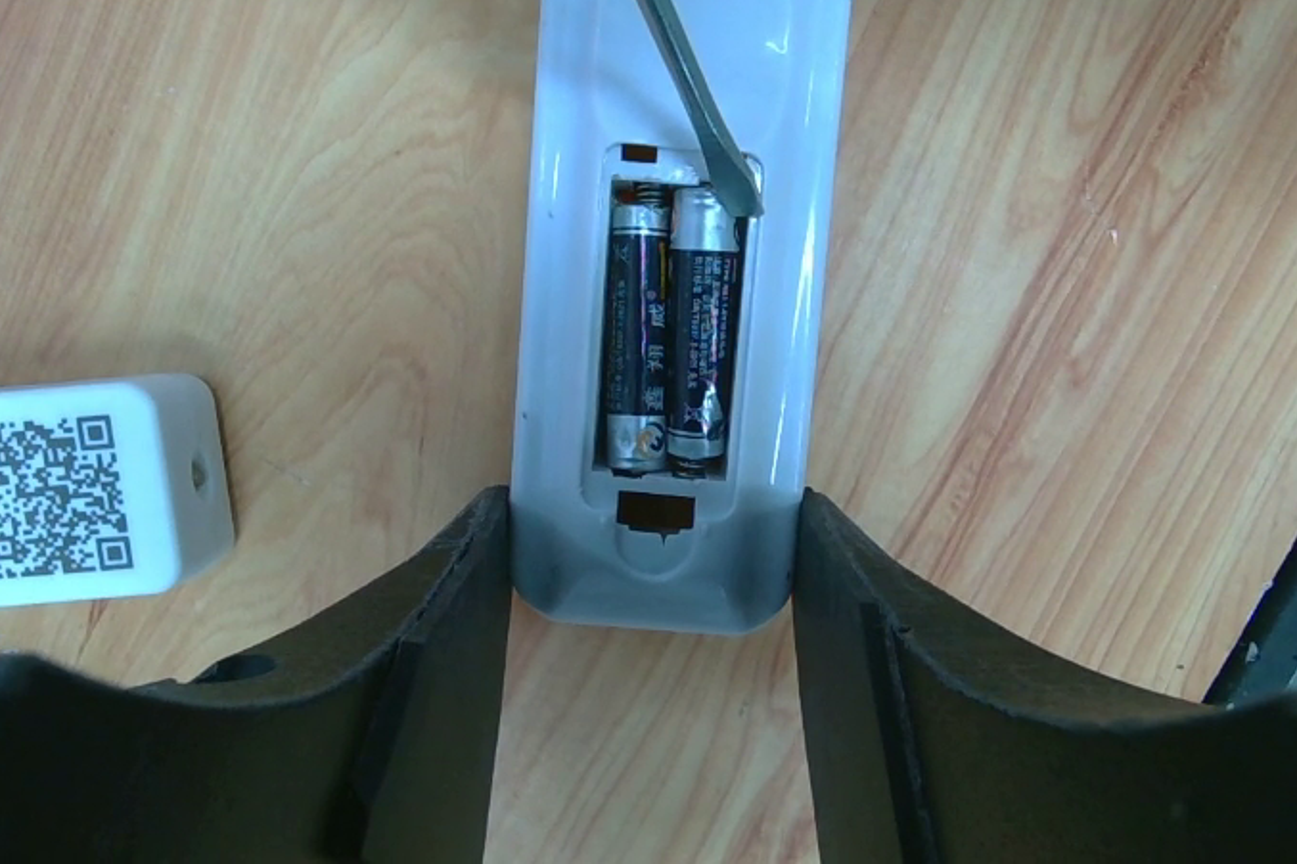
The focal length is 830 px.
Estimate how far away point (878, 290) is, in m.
0.149
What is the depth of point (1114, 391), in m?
0.152
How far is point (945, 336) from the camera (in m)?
0.150
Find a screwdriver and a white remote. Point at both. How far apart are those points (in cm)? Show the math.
Screwdriver: pixel (736, 192), depth ≈ 12.5 cm
White remote: pixel (25, 495), depth ≈ 13.1 cm
Difference across the image ≈ 12.2 cm
Depth difference = 13.1 − 12.5 = 0.6 cm
Distance = √(difference across the image² + depth difference²) = √(12.2² + 0.6²) = 12.2 cm
